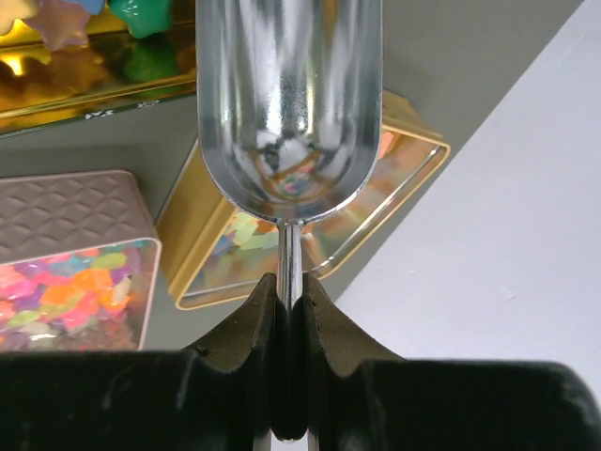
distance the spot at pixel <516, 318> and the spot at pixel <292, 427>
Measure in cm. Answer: About 46.7 centimetres apart.
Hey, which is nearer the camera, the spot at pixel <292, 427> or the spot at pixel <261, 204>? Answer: The spot at pixel <292, 427> is closer.
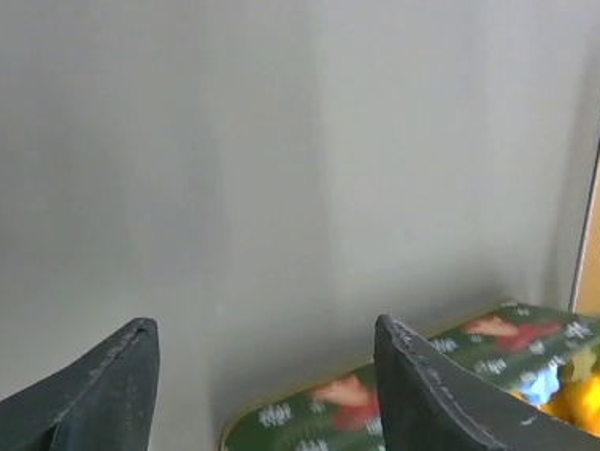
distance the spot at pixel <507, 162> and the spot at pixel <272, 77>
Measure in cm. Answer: About 12.9 centimetres apart.
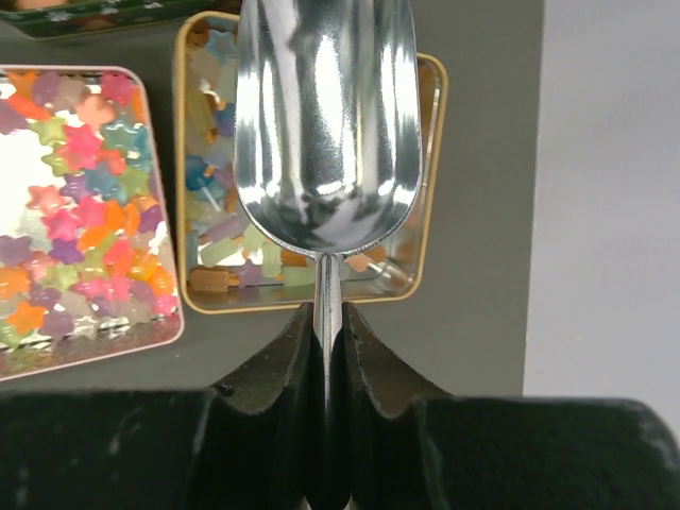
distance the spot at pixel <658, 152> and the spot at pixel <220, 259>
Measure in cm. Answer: About 35.0 centimetres apart.
